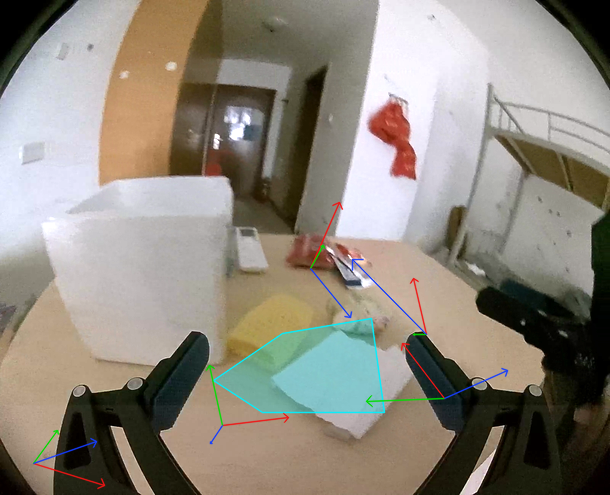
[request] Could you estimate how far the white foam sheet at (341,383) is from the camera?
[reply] 21.2 centimeters
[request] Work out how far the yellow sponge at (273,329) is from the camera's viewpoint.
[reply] 24.0 centimeters
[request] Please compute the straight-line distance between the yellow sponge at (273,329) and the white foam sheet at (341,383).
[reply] 9.0 centimeters
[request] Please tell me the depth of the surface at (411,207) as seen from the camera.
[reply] 192.6 centimeters
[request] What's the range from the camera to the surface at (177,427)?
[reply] 14.4 centimeters
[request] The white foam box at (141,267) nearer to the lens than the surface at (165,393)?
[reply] Nope
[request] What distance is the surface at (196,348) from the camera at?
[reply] 9.1 centimeters
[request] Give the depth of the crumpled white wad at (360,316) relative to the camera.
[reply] 29.2 centimeters
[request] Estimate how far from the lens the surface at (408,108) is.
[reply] 144.5 centimeters
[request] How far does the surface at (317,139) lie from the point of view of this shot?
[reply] 209.5 centimeters
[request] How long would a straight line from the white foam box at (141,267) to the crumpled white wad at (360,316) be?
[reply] 25.2 centimeters
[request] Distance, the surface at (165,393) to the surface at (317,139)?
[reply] 241.4 centimeters
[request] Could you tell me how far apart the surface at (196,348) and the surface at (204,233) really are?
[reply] 8.4 centimeters
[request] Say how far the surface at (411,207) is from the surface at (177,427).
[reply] 217.7 centimeters
